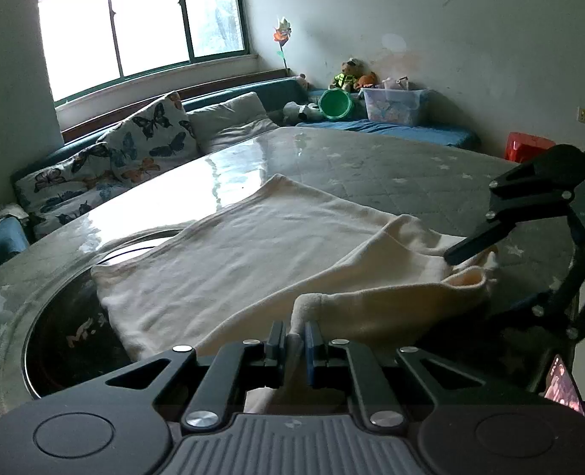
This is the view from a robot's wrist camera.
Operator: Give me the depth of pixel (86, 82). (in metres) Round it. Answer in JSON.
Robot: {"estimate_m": 2.0}
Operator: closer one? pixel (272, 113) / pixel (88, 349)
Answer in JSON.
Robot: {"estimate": "pixel (88, 349)"}
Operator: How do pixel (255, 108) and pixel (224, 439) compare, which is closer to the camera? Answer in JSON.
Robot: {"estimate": "pixel (224, 439)"}
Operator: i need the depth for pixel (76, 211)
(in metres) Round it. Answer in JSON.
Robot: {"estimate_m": 1.3}
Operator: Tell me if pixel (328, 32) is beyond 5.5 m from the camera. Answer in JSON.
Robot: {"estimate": false}
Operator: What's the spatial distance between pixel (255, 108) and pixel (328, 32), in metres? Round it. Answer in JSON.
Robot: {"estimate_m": 1.0}
